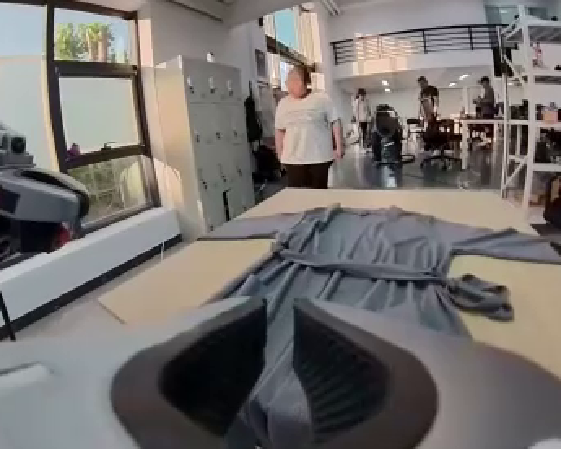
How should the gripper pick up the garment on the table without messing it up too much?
Pinch a single edge gently and lift slowly so the fabric doesn't bunch up or snag.
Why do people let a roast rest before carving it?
Resting helps the meat hold on to its juices, so less runs out when it's sliced.
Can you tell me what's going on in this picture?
A gripper is held over a grey garment spread out on a tan table in a bright workspace, with a person standing beyond the table and others in the background.
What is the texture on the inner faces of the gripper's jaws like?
Dark and ridged
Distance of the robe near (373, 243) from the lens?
61.9 cm
